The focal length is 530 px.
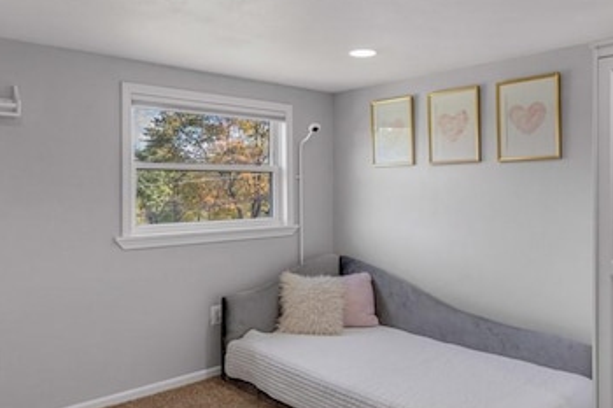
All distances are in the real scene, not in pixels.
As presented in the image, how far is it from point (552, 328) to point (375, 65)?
2.00m

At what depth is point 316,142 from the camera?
14.6 feet

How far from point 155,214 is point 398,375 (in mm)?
1927

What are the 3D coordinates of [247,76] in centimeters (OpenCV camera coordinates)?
(-42, -94, 389)

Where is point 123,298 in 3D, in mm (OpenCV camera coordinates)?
(-1152, 596, 3449)

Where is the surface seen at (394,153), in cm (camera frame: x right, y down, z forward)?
(69, -39, 406)

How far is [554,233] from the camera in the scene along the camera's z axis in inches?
123

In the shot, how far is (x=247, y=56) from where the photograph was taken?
3.31 m

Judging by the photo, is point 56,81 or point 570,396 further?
point 56,81

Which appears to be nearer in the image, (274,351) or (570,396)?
(570,396)

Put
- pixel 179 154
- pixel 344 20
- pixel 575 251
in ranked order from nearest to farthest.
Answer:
pixel 344 20 → pixel 575 251 → pixel 179 154

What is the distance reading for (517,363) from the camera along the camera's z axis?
3.04m

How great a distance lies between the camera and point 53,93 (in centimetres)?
314

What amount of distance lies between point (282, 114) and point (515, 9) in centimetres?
218

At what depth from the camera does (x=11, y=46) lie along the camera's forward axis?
2.99m

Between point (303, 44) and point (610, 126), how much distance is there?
164 cm

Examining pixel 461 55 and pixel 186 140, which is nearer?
pixel 461 55

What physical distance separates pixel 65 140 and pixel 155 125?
633 mm

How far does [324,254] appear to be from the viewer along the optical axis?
4.44 m

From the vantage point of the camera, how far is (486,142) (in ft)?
11.4

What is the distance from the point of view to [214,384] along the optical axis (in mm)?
3738

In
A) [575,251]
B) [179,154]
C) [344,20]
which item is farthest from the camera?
[179,154]

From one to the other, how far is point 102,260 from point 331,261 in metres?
1.76
